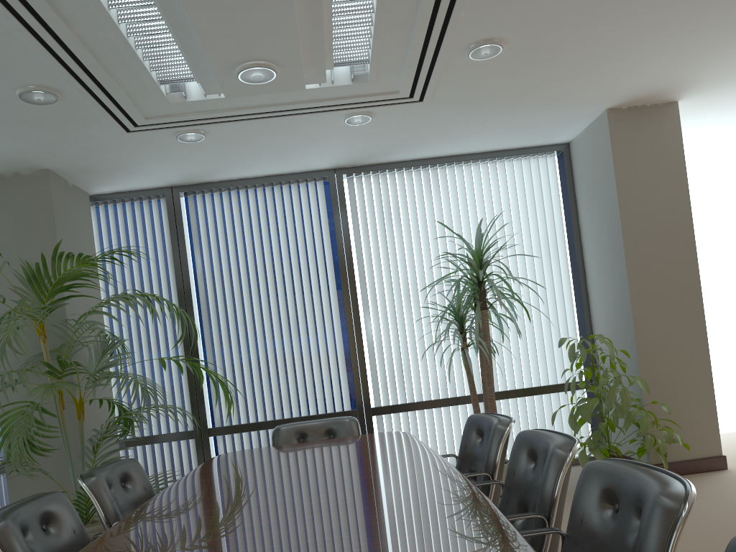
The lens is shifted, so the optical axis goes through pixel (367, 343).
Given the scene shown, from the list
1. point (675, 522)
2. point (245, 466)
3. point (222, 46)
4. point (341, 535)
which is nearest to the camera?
point (675, 522)

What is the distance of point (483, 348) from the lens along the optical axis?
5.42 metres

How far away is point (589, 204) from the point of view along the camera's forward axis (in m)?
5.72

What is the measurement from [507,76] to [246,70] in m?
1.91

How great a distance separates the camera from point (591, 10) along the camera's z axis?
11.5 ft

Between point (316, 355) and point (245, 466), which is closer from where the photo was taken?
point (245, 466)

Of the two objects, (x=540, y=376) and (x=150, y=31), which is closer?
(x=150, y=31)

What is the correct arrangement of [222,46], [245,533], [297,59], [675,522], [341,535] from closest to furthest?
[675,522] → [341,535] → [245,533] → [222,46] → [297,59]

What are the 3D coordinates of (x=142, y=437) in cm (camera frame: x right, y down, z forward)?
(-207, 86, 584)

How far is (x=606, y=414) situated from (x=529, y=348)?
1.34m

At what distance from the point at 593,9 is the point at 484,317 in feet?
7.68

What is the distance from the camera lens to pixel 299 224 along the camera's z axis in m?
6.01

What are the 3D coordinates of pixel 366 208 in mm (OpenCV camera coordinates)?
(-10, -1299, 6082)

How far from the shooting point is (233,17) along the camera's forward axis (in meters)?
2.79

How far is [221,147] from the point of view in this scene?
4.97m

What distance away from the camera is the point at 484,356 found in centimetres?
517

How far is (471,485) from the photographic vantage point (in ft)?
8.28

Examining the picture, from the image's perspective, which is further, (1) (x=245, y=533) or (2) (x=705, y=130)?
(2) (x=705, y=130)

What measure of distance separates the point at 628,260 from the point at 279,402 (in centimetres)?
330

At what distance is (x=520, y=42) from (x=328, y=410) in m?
3.54

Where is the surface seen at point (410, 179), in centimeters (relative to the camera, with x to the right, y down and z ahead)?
(40, -157, 605)

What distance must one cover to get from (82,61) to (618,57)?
130 inches

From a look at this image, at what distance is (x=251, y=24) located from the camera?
2.87 meters
